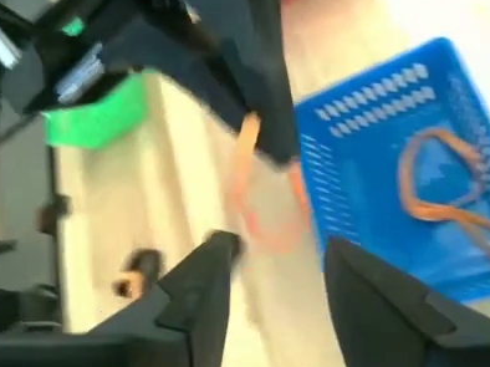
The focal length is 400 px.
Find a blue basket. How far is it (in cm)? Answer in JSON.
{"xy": [413, 95], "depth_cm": 28.1}
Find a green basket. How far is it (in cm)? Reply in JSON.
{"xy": [85, 127], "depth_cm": 43.7}
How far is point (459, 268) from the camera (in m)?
0.26
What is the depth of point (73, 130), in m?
0.44
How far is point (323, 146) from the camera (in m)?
0.31
